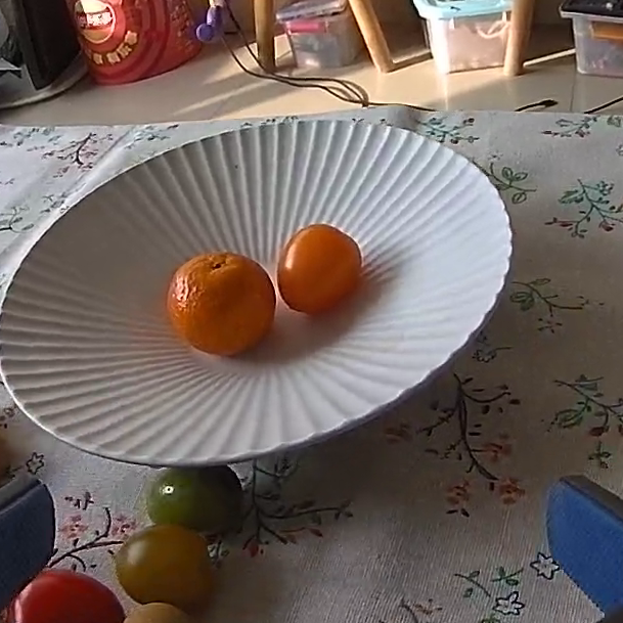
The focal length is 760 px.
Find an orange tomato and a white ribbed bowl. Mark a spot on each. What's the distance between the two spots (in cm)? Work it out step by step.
Orange tomato: pixel (319, 269), depth ≈ 30.1 cm
White ribbed bowl: pixel (92, 361), depth ≈ 29.0 cm
Offset in the image plane ≈ 9.6 cm
Depth offset = 30.1 - 29.0 = 1.1 cm
Straight-line distance = √(offset in the image plane² + depth offset²) = √(9.6² + 1.1²) = 9.7 cm
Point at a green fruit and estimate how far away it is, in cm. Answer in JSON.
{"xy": [201, 499], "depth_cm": 23.9}
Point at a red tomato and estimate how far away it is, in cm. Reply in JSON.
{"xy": [70, 615], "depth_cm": 20.6}
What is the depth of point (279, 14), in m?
1.267
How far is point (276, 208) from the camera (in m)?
0.356
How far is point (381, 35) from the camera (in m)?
1.218
